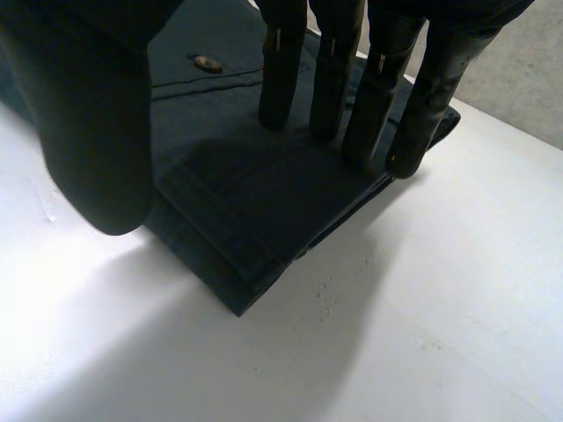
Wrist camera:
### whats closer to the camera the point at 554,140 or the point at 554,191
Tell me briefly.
Closer: the point at 554,191

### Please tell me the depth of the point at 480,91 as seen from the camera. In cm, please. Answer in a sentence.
It's about 56.3 cm away.

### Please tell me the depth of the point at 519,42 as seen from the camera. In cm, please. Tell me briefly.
Somewhere near 51.3 cm.

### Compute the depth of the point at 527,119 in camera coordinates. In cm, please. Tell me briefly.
Estimated at 54.3 cm.

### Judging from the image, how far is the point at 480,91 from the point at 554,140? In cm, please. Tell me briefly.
Around 13.3 cm.

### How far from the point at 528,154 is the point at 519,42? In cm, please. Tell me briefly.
Looks like 17.5 cm.

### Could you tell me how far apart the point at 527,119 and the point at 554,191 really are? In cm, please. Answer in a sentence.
My estimate is 16.7 cm.

